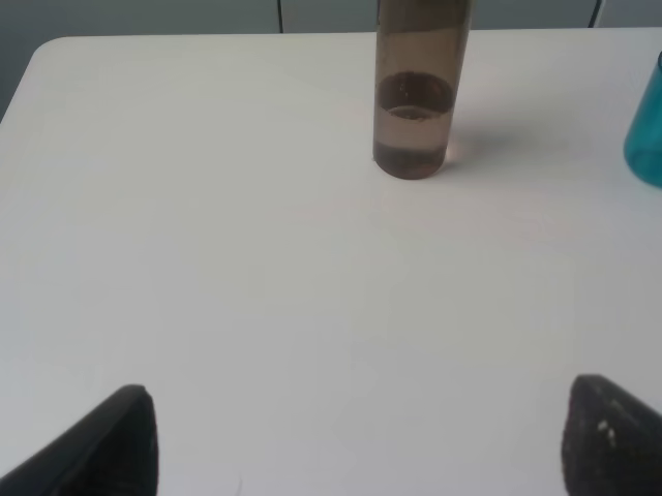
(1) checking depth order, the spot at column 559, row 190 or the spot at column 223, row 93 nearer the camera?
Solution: the spot at column 559, row 190
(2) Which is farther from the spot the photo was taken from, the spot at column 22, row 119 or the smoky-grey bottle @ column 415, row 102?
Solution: the spot at column 22, row 119
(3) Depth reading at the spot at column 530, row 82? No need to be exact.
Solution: 0.60 m
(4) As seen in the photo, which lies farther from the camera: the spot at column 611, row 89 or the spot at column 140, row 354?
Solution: the spot at column 611, row 89
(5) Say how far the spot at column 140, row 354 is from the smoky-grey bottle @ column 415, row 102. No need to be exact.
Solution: 0.26 m
